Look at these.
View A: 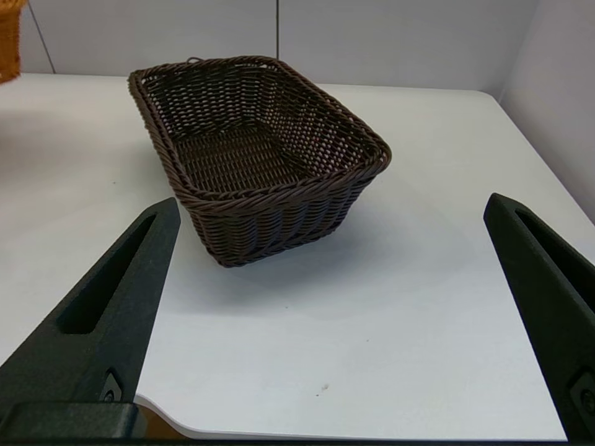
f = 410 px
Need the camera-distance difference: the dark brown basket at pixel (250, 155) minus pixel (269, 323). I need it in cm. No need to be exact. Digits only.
21
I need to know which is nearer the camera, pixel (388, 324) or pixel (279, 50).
pixel (388, 324)
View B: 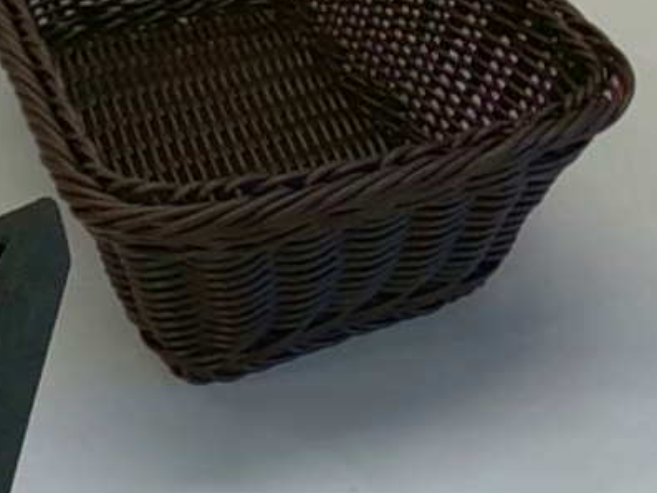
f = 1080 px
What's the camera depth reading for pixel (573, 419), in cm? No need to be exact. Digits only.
44
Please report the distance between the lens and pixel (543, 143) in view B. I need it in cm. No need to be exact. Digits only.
41
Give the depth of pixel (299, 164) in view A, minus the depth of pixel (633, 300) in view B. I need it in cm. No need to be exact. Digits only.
9
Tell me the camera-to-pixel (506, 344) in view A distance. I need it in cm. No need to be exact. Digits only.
40
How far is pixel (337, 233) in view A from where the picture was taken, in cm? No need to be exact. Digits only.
50
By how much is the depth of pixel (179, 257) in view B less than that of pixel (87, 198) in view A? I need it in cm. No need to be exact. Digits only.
14
